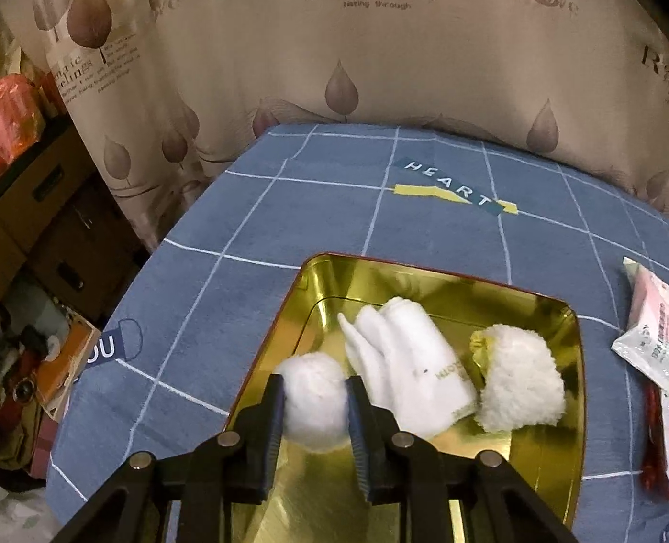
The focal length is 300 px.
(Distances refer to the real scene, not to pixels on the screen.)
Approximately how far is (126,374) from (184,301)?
0.265 ft

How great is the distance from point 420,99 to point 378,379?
1.192 feet

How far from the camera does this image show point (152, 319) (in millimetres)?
212

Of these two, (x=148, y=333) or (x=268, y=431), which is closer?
(x=268, y=431)

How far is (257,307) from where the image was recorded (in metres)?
0.216

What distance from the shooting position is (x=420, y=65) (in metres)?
0.295

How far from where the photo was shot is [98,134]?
334 millimetres

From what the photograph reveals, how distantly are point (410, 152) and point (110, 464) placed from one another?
443 mm

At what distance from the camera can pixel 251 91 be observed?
0.392 m

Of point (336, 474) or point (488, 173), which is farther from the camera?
point (488, 173)

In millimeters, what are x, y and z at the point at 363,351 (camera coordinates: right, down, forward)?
(15, 40, 145)

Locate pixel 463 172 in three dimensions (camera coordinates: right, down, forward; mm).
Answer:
(152, -118, 308)

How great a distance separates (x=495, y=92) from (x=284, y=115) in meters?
0.319

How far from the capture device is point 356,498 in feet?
0.405

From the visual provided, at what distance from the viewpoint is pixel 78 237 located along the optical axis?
496 mm

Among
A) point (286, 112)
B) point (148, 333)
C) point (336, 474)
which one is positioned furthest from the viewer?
point (286, 112)

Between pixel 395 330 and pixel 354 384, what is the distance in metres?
0.053

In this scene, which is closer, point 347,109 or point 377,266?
point 377,266

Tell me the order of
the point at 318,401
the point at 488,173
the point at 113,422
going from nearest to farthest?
the point at 318,401
the point at 113,422
the point at 488,173

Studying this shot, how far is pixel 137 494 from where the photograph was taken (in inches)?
1.60

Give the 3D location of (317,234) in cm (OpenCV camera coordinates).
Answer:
(-1.4, -3.3, 26.1)

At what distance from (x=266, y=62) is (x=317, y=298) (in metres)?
0.377

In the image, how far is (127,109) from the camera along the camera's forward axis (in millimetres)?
360
